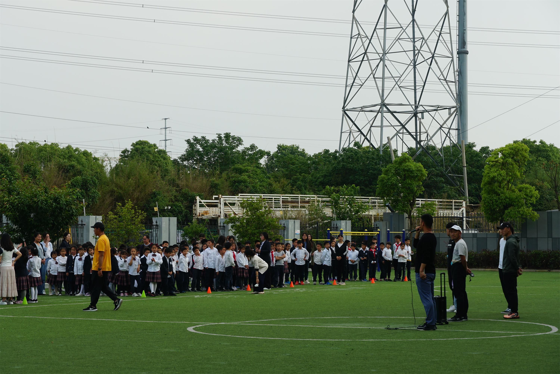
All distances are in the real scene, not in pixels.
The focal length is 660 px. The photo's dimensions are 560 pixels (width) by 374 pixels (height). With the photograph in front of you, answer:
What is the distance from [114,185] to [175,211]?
5.47 metres

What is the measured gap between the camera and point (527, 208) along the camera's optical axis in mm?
33062

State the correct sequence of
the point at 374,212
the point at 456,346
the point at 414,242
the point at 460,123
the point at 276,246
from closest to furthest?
the point at 456,346 < the point at 414,242 < the point at 276,246 < the point at 374,212 < the point at 460,123

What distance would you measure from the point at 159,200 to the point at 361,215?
17169 millimetres

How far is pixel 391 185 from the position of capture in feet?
132

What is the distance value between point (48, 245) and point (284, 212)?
2144 centimetres

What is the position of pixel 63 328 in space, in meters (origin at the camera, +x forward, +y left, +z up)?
(10.93, 3.61, -2.36)

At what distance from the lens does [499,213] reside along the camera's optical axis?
1350 inches

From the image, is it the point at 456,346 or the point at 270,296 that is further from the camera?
the point at 270,296

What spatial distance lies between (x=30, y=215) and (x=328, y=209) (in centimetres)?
2284

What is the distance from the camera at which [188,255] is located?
820 inches

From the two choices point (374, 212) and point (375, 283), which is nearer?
point (375, 283)

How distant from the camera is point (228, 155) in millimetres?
64438

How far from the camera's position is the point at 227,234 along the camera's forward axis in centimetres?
3328

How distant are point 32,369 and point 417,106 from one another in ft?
163

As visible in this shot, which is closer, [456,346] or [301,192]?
[456,346]

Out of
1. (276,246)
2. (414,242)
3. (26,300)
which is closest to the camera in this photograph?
(414,242)

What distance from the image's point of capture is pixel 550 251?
31.1 metres

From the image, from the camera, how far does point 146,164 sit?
57.3m

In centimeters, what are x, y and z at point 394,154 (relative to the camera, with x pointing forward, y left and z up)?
(5678, -988, 279)

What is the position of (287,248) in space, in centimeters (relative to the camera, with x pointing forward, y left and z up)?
(2416, -26, -226)

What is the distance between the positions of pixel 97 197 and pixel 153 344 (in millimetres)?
39719

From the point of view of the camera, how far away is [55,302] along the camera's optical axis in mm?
16797
